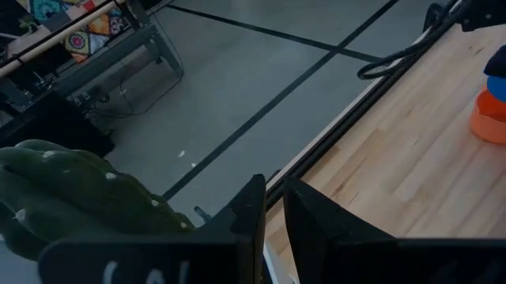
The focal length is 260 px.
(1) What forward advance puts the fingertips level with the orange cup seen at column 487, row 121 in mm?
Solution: 273 millimetres.
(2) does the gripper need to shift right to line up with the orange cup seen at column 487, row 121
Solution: Yes.
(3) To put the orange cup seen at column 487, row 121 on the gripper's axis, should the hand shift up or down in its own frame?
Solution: Down.
